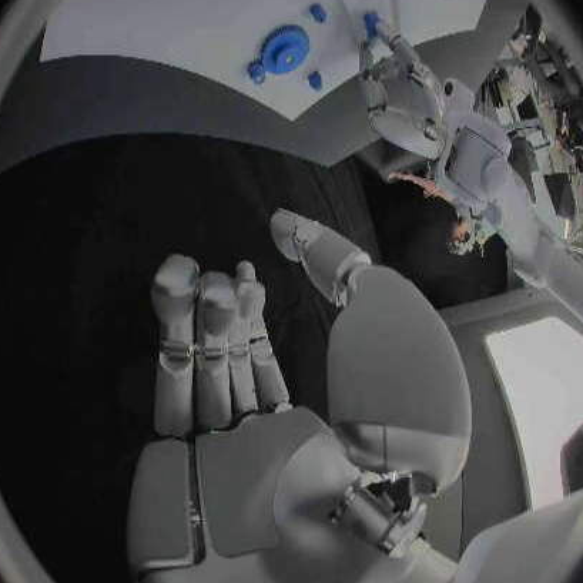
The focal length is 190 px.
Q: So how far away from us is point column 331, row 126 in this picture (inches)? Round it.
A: Around 17 inches.
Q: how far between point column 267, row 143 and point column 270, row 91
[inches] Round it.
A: Around 7 inches.
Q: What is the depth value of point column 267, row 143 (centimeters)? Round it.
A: Around 40 centimeters.
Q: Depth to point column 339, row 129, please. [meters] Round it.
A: Around 0.45 meters.
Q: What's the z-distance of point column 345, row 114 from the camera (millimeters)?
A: Around 385 millimeters.
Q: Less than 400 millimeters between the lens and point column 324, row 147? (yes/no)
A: No.
